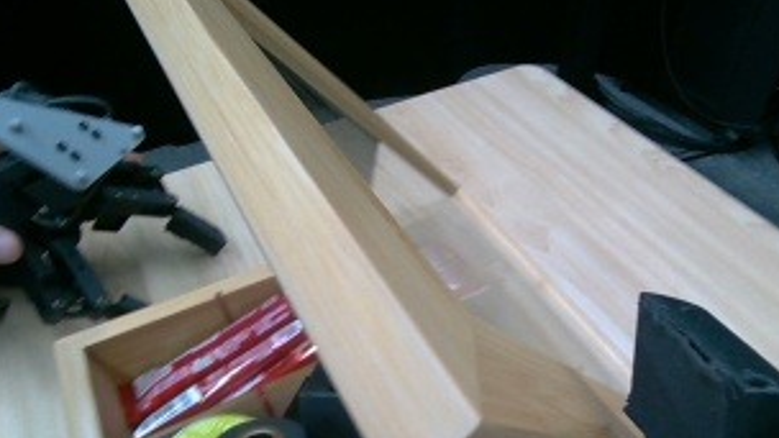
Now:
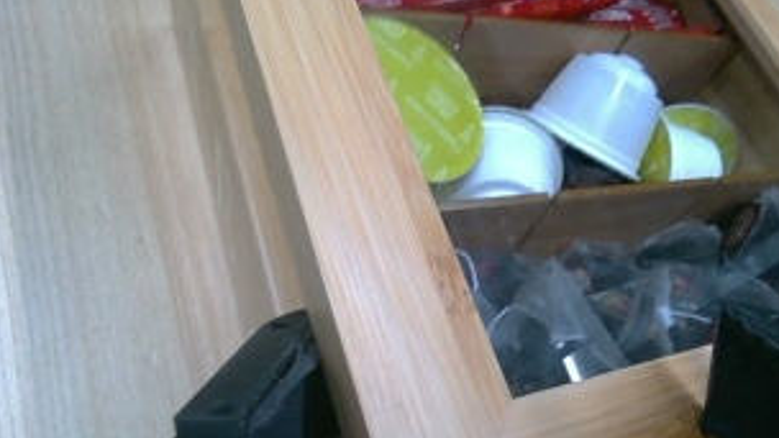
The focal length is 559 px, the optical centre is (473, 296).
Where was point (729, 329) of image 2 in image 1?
on the gripper
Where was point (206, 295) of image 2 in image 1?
out of view
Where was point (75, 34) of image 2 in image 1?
out of view
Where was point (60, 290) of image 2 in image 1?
out of view
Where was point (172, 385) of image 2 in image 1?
out of view
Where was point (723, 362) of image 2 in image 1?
on the gripper
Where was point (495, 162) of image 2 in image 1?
out of view
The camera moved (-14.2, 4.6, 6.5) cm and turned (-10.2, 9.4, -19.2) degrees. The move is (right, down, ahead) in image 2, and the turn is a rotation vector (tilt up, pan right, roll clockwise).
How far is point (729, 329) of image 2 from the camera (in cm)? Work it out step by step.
Match in image 1: it moves with the camera, so can't triangulate
Estimated depth ≈ 9.0 cm
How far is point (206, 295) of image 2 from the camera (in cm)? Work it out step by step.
Match in image 1: out of view, so can't triangulate
Estimated depth ≈ 18.2 cm
